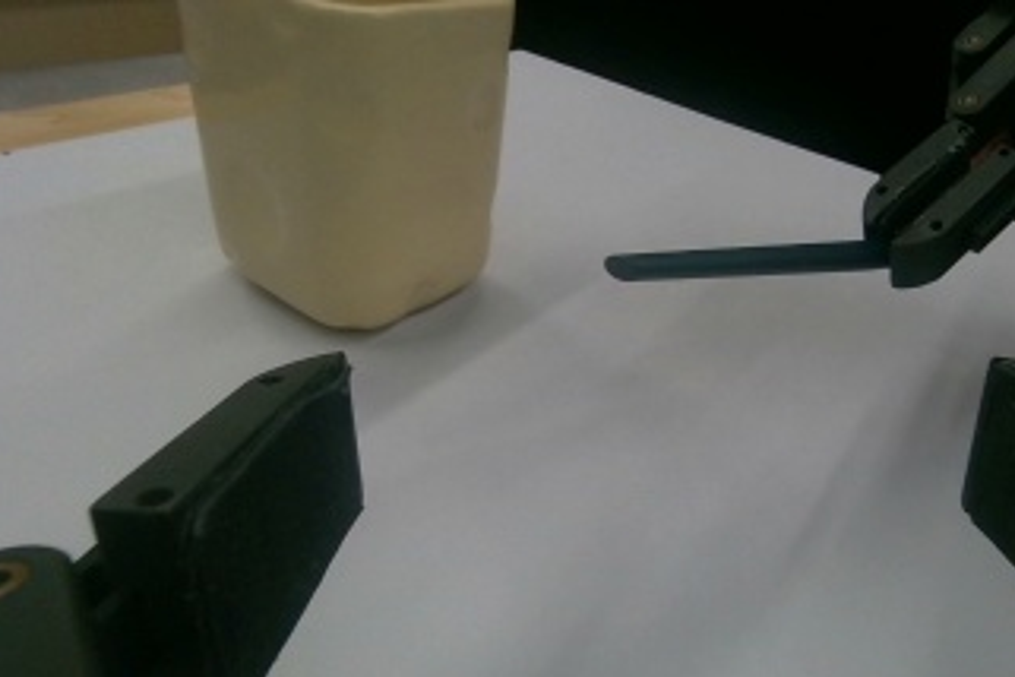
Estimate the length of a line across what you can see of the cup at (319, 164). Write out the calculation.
Real span: about 10.0 cm
Endpoints: (203, 164), (498, 164)
Span in the image = 498 - 203 = 295 px
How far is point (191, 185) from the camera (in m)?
0.319
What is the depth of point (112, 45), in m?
1.336
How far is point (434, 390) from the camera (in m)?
0.238
